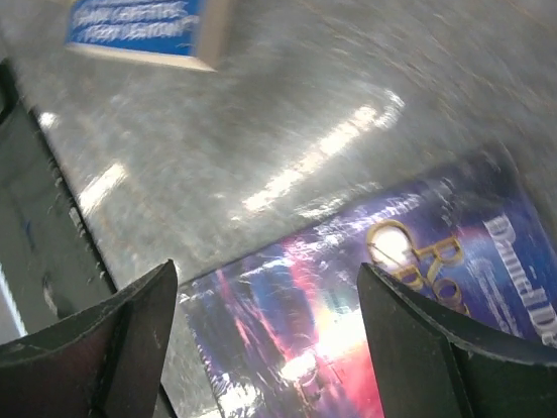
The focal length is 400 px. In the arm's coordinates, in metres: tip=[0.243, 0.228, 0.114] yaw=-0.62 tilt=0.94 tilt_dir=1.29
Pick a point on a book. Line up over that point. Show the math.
Book: at (158, 19)
Going straight down, the gripper lands at: (331, 254)
Error right in the picture ≈ -0.117 m
Error up in the picture ≈ 0.156 m
Picture right, in the arm's axes = (cos(yaw), sin(yaw)) = (cos(-0.62), sin(-0.62)) = (0.814, -0.581)
Picture up, in the arm's axes = (-sin(yaw), cos(yaw)) = (0.581, 0.814)
Move = error right · picture right + error up · picture up = -0.117 · (0.814, -0.581) + 0.156 · (0.581, 0.814) = (-0.005, 0.195) m
Goal = tip + move = (0.243, 0.228) + (-0.005, 0.195) = (0.238, 0.423) m
Length of the move = √((-0.005)² + 0.195²) = 0.195 m
Already lined up (within 0.02 m)? 0.195 ≥ 0.02, so no
